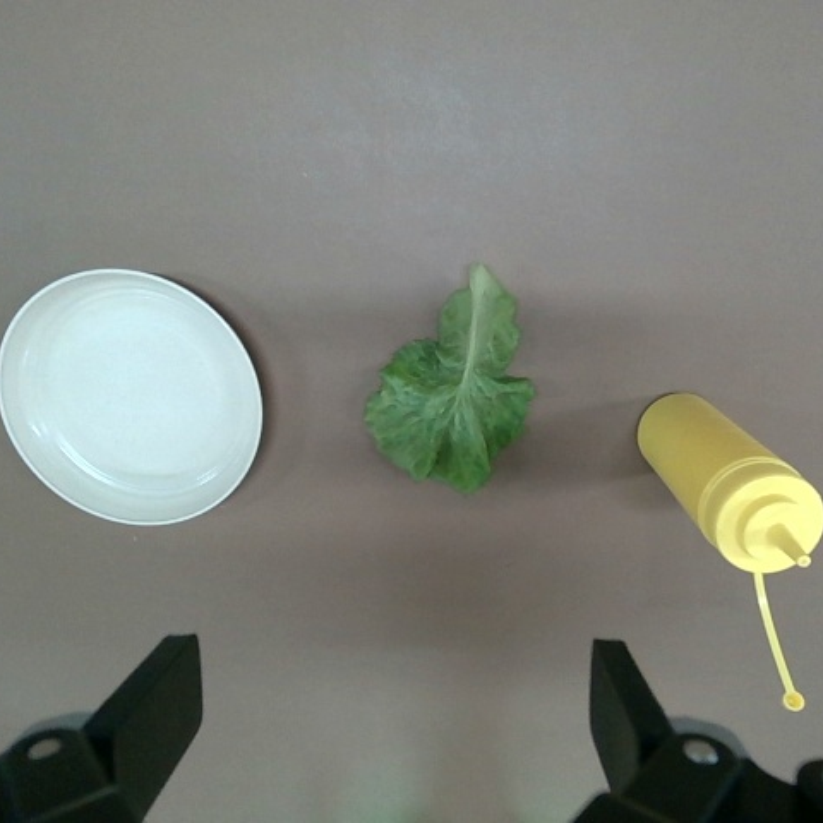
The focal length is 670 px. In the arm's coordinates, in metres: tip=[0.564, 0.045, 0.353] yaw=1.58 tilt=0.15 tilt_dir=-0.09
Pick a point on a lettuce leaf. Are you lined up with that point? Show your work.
Lettuce leaf: pixel (453, 390)
Where the gripper would land: (434, 372)
Gap right in the picture ≈ 0.015 m
Gap up in the picture ≈ -0.012 m
Picture right, in the arm's axes = (cos(yaw), sin(yaw)) = (cos(1.58), sin(1.58)) = (-0.009, 1.000)
Picture up, in the arm's axes = (-sin(yaw), cos(yaw)) = (-1.000, -0.009)
Move = gap right * picture right + gap up * picture up = 0.015 * (-0.009, 1.000) + (-0.012) * (-1.000, -0.009) = (0.012, 0.015) m
Goal = tip + move = (0.564, 0.045) + (0.012, 0.015) = (0.576, 0.060) m
Distance to move = sqrt(0.012^2 + 0.015^2) = 0.019 m
Lined up (within 0.02 m)? 0.019 < 0.02, so yes
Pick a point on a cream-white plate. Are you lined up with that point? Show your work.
Cream-white plate: pixel (131, 393)
Where the gripper would land: (434, 372)
Gap right in the picture ≈ -0.234 m
Gap up in the picture ≈ -0.015 m
Picture right, in the arm's axes = (cos(yaw), sin(yaw)) = (cos(1.58), sin(1.58)) = (-0.009, 1.000)
Picture up, in the arm's axes = (-sin(yaw), cos(yaw)) = (-1.000, -0.009)
Move = gap right * picture right + gap up * picture up = -0.234 * (-0.009, 1.000) + (-0.015) * (-1.000, -0.009) = (0.017, -0.234) m
Goal = tip + move = (0.564, 0.045) + (0.017, -0.234) = (0.581, -0.189) m
Distance to move = sqrt(0.017^2 + (-0.234)^2) = 0.235 m
Lined up (within 0.02 m)? 0.235 >= 0.02, so no
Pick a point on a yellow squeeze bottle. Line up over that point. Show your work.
Yellow squeeze bottle: pixel (729, 480)
Where the gripper would land: (434, 372)
Gap right in the picture ≈ 0.168 m
Gap up in the picture ≈ -0.034 m
Picture right, in the arm's axes = (cos(yaw), sin(yaw)) = (cos(1.58), sin(1.58)) = (-0.009, 1.000)
Picture up, in the arm's axes = (-sin(yaw), cos(yaw)) = (-1.000, -0.009)
Move = gap right * picture right + gap up * picture up = 0.168 * (-0.009, 1.000) + (-0.034) * (-1.000, -0.009) = (0.032, 0.168) m
Goal = tip + move = (0.564, 0.045) + (0.032, 0.168) = (0.596, 0.213) m
Distance to move = sqrt(0.032^2 + 0.168^2) = 0.171 m
Lined up already (within 0.02 m)? 0.171 >= 0.02, so no
